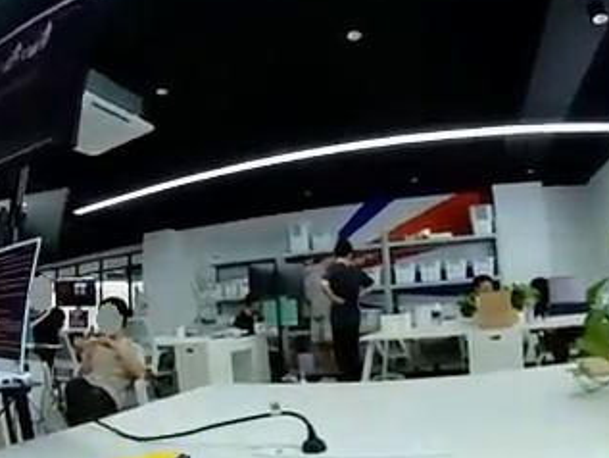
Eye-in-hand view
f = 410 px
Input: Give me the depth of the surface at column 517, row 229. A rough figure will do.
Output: 4.4 m.
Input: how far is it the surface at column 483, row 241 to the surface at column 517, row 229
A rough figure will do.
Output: 0.5 m.
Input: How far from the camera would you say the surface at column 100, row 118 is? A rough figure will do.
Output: 2.9 m.
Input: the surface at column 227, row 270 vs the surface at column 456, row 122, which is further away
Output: The surface at column 227, row 270.
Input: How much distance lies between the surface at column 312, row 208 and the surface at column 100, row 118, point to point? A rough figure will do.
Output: 3.3 m.
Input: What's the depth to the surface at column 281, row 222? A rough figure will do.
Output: 5.6 m.
